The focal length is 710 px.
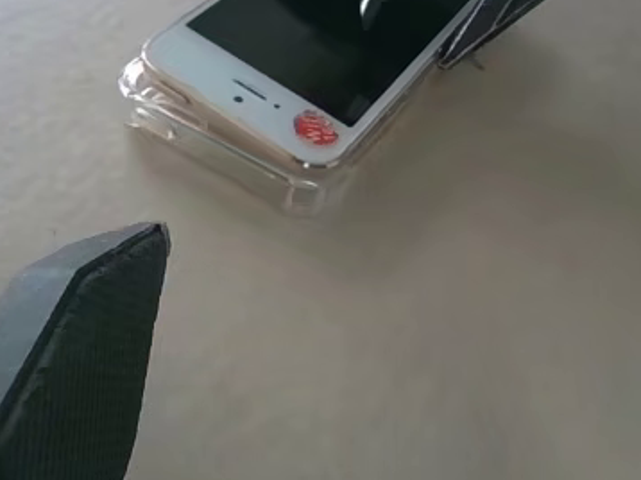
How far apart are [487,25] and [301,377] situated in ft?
0.350

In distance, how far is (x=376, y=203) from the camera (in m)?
0.170

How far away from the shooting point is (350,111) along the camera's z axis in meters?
0.172

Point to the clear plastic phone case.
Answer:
(228,153)

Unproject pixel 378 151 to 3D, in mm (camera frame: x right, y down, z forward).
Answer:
(15, -23, 182)

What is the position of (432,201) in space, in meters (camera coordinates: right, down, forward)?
(0.028, -0.010, 0.173)

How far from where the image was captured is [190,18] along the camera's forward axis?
0.178 m

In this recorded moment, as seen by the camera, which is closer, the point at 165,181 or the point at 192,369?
the point at 192,369

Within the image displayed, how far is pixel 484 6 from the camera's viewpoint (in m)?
0.184

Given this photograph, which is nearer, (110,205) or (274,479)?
(274,479)

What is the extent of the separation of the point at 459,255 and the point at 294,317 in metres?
0.043

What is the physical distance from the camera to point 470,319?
15.1 cm

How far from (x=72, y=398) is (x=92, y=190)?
0.314ft

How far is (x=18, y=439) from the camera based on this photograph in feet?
0.205

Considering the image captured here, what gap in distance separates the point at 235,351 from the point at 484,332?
52 millimetres

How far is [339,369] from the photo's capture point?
139 mm

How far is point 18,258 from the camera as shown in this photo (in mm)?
145

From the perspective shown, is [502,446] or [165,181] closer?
[502,446]
